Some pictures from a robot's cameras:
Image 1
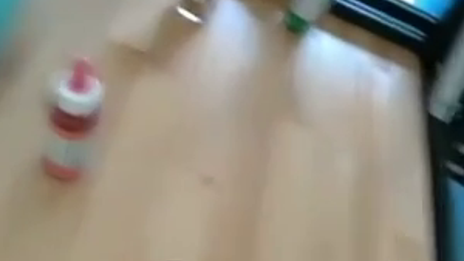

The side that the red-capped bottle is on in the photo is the left.
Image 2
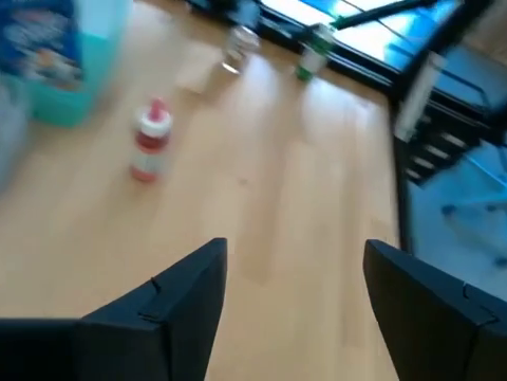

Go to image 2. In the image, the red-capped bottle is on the left.
